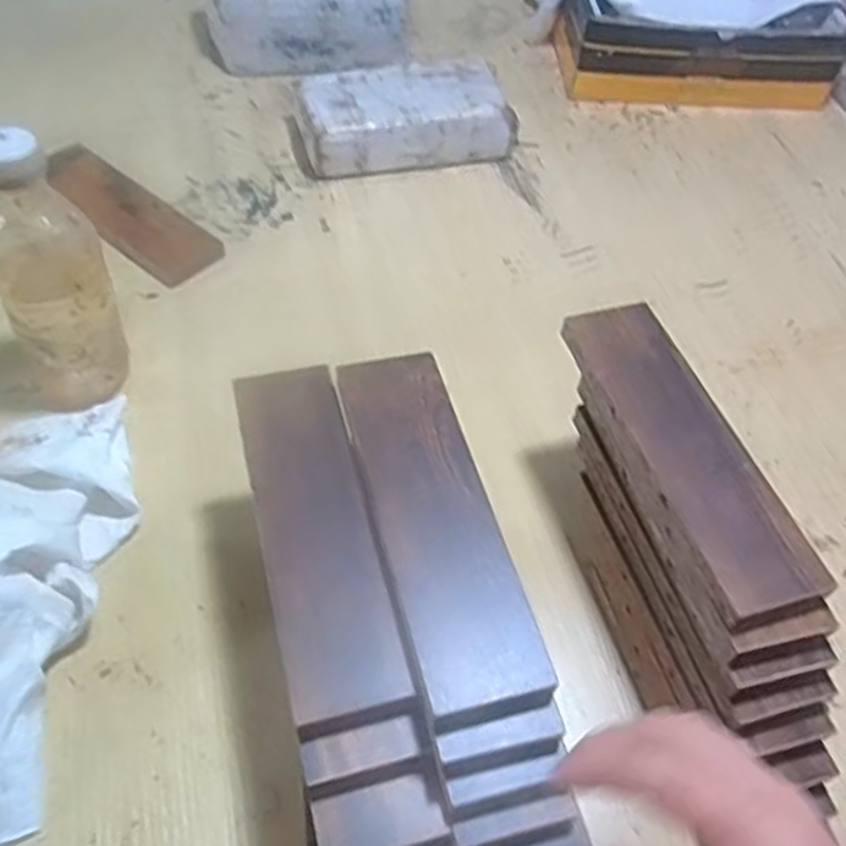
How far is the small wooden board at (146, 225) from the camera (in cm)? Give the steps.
Endpoints: (47, 160), (204, 271)
Actual size ≈ 17.8 cm
Size in pixels = √((204 - 47)² + (271 - 160)²) = 192 px
Focal length ≈ 820 px
Distance = focal length · actual size / size in pixels = 820 · 17.8 / 192 = 76.0 cm
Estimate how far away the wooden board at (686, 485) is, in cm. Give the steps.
Endpoints: (583, 314), (784, 612)
Actual size ≈ 20.8 cm
Size in pixels = √((784 - 583)² + (612 - 314)²) = 359 px
Distance = focal length · actual size / size in pixels = 820 · 20.8 / 359 = 47.5 cm
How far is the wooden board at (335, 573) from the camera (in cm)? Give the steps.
Endpoints: (271, 373), (358, 724)
Actual size ≈ 19.5 cm
Size in pixels = √((358 - 271)² + (724 - 373)²) = 362 px
Distance = focal length · actual size / size in pixels = 820 · 19.5 / 362 = 44.2 cm
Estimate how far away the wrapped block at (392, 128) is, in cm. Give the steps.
Endpoints: (298, 131), (510, 107)
Actual size ≈ 21.9 cm
Size in pixels = √((510 - 298)² + (131 - 107)²) = 213 px
Distance = focal length · actual size / size in pixels = 820 · 21.9 / 213 = 84.3 cm
